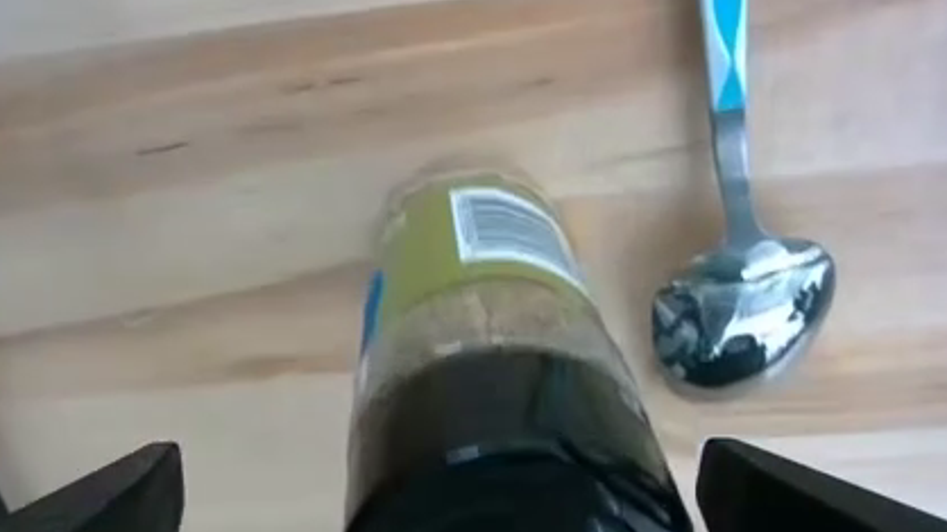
[request] How far are the pincers' tips from the yellow-green label?
[reply] Straight-line range from the fingertips to the yellow-green label: 0.042 m.
[request] How far are the pincers' tips from the blue-and-white handle?
[reply] Straight-line range from the fingertips to the blue-and-white handle: 0.111 m.
